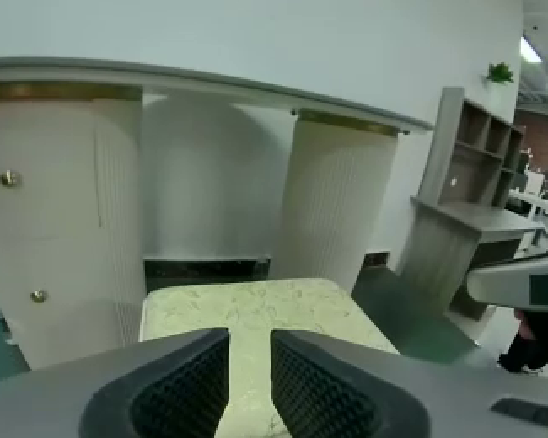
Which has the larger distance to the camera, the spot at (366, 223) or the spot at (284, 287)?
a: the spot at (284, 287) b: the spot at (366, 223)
b

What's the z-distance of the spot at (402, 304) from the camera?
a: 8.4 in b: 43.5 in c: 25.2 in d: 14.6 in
b

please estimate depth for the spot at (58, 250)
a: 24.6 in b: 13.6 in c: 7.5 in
b

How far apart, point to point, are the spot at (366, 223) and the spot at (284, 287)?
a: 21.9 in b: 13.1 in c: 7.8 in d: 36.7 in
b

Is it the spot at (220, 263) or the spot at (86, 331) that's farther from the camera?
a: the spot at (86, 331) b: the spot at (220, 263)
b

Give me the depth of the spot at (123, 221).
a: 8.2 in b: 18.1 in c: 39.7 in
b

